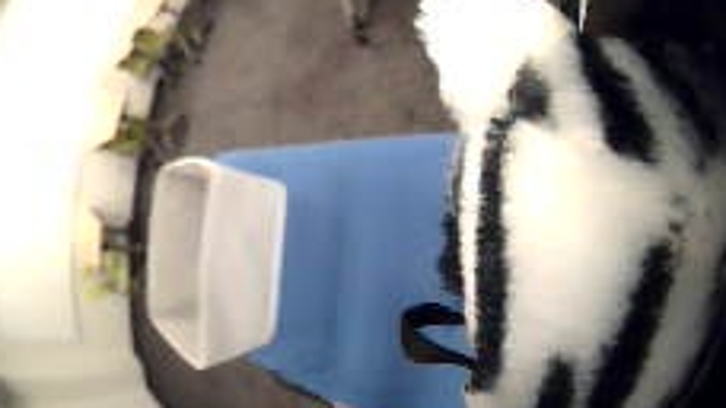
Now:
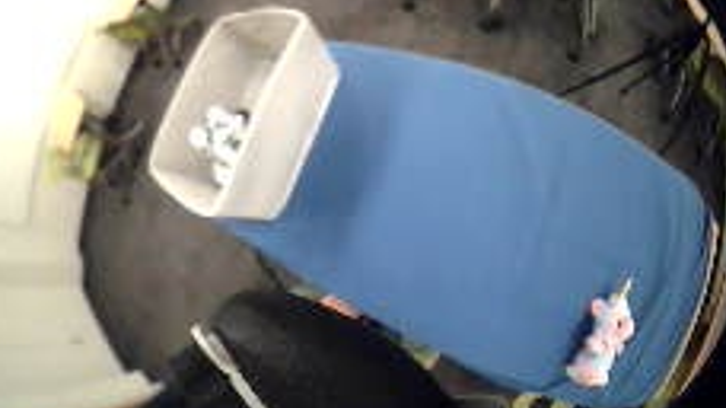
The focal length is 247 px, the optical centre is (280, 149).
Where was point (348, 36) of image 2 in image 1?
[316, 95]
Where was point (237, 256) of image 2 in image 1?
hidden
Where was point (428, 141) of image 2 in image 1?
[377, 246]
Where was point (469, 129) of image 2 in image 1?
[420, 219]
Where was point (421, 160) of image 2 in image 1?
[374, 268]
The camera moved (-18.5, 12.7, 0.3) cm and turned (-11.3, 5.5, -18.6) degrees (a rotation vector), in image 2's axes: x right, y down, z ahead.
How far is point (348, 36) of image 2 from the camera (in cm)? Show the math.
Match in image 1: (316, 95)
Lens distortion: too large to triangulate
Depth ≈ 127.2 cm
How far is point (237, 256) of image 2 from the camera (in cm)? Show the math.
Match in image 1: hidden, so can't triangulate
Depth ≈ 129.1 cm
